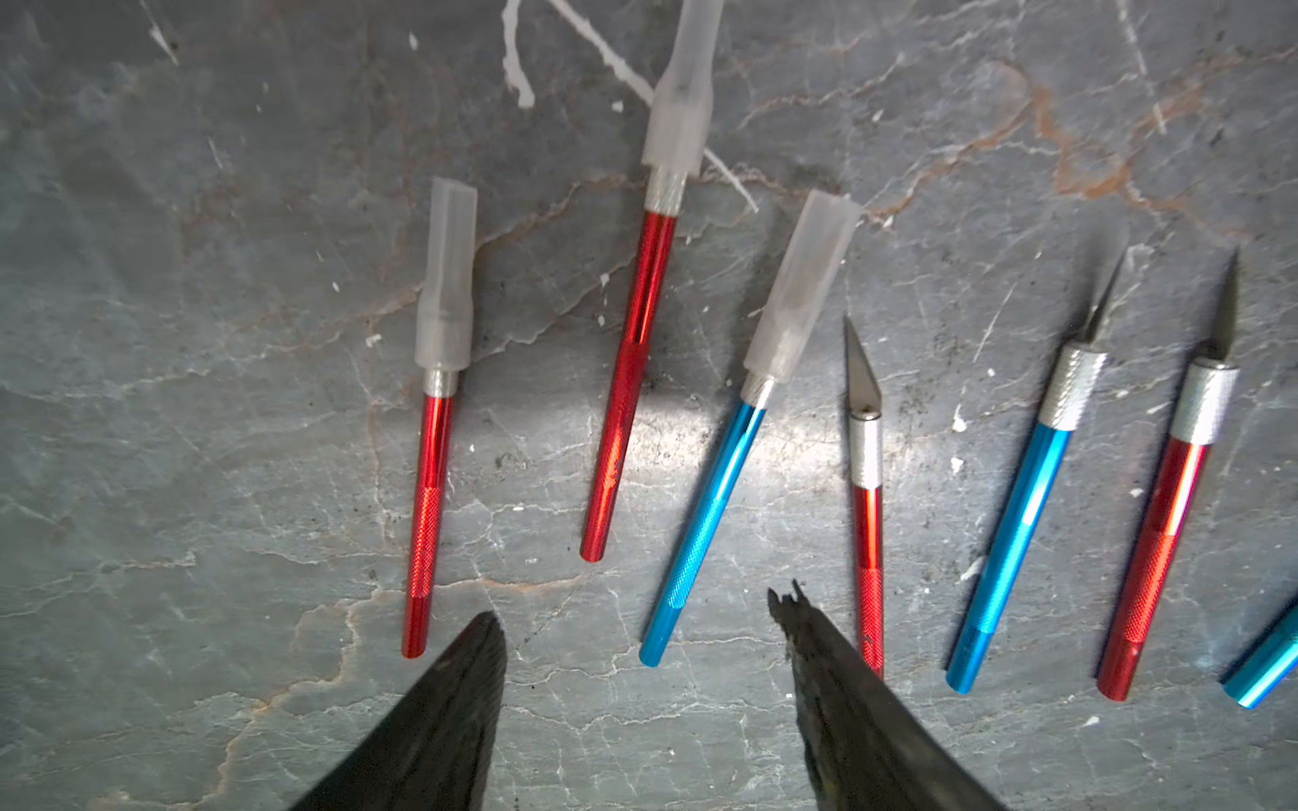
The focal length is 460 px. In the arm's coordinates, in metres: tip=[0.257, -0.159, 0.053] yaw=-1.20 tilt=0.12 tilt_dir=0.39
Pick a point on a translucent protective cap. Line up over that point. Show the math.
Translucent protective cap: pixel (818, 251)
Going straight down, the gripper lands at: (648, 515)
Error right in the picture ~ 0.038 m
Error up in the picture ~ 0.072 m
Picture right, in the arm's axes = (cos(yaw), sin(yaw)) = (cos(-1.20), sin(-1.20)) = (0.362, -0.932)
Picture up, in the arm's axes = (-sin(yaw), cos(yaw)) = (0.932, 0.362)
Move = error right * picture right + error up * picture up = 0.038 * (0.362, -0.932) + 0.072 * (0.932, 0.362) = (0.081, -0.009) m
Goal = tip + move = (0.257, -0.159) + (0.081, -0.009) = (0.338, -0.168) m
Length of the move = sqrt(0.081**2 + (-0.009)**2) = 0.081 m
Already lined up (within 0.02 m)? 0.081 >= 0.02, so no
